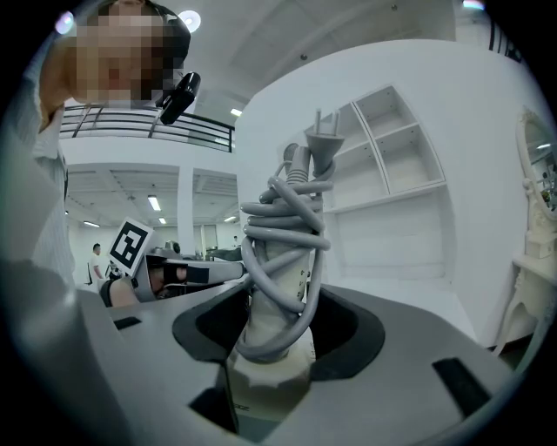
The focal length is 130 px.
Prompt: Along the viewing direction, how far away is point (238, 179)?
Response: 2.23m

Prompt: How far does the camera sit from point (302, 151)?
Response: 0.10m

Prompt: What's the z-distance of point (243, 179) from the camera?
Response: 2.11m

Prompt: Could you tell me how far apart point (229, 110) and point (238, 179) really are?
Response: 2.34m

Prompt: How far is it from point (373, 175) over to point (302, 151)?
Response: 0.92m

